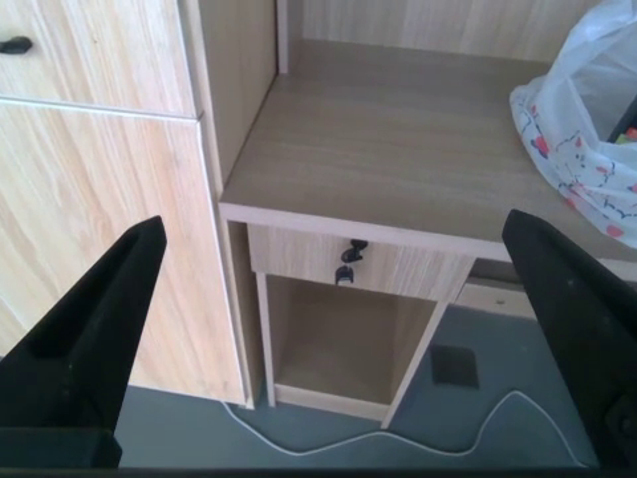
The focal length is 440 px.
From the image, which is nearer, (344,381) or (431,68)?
(431,68)

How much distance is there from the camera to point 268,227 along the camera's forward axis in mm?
554

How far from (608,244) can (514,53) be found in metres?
0.42

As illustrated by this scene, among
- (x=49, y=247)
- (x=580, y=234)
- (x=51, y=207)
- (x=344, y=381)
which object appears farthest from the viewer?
(x=344, y=381)

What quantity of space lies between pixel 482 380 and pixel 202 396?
27.95 inches

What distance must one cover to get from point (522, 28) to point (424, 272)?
1.566 ft

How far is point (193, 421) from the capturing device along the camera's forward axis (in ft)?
3.38

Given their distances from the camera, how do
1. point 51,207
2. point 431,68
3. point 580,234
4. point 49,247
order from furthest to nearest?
point 431,68 → point 49,247 → point 51,207 → point 580,234

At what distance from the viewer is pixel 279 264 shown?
608 mm

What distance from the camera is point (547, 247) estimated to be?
0.373 feet

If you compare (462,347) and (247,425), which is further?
(462,347)

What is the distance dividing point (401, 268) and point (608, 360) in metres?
0.49

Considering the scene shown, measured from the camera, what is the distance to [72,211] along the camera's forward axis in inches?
22.47

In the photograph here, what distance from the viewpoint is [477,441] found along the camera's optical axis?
1.04m

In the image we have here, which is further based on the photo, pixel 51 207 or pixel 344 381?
pixel 344 381

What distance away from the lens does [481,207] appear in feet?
1.77

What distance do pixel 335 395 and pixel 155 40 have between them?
812 mm

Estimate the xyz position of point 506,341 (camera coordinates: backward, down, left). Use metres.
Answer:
(-1.210, 0.286, -0.511)

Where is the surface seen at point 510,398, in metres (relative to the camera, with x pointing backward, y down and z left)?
(-1.107, 0.406, -0.479)

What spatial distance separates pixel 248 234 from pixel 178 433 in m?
0.69

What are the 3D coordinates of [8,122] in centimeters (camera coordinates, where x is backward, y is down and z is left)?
(-47.1, -13.2, 35.4)

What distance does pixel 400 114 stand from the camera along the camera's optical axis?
662 mm

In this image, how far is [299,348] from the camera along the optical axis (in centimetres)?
103.2
